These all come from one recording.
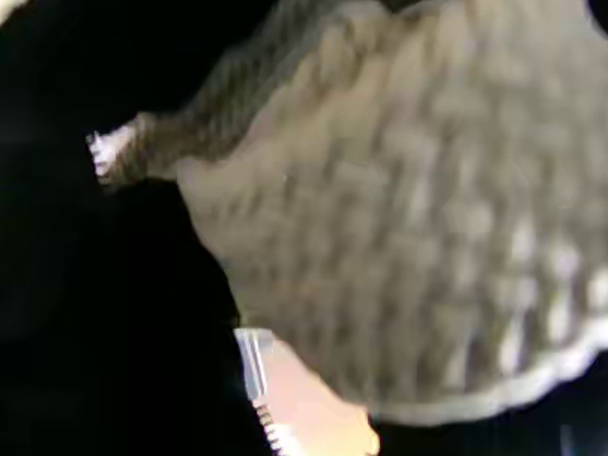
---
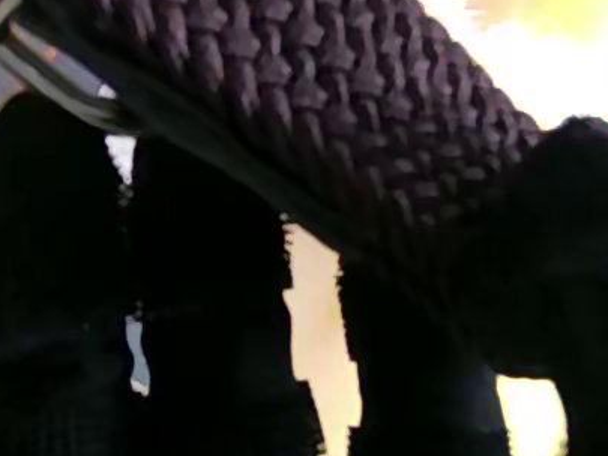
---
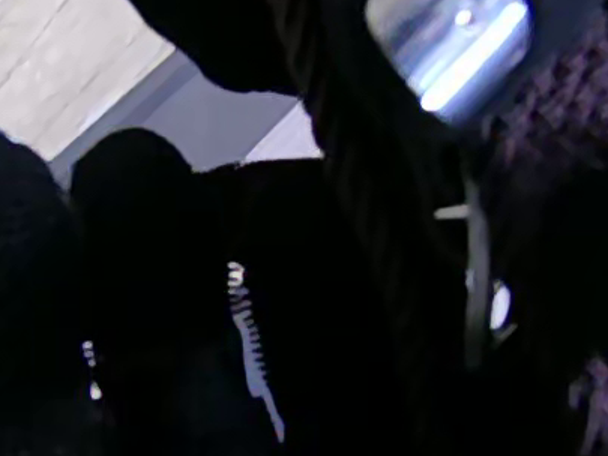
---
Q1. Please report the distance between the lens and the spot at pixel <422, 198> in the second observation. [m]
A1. 0.091

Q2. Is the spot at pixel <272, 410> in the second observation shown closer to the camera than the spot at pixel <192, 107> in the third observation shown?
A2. yes

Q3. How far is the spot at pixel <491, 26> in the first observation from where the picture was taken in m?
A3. 0.082

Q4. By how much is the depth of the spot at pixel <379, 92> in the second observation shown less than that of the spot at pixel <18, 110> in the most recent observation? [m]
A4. 0.309

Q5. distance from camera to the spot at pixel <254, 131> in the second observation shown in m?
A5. 0.086

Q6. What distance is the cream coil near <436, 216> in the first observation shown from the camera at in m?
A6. 0.083

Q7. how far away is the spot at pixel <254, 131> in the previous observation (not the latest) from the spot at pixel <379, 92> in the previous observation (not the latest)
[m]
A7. 0.015

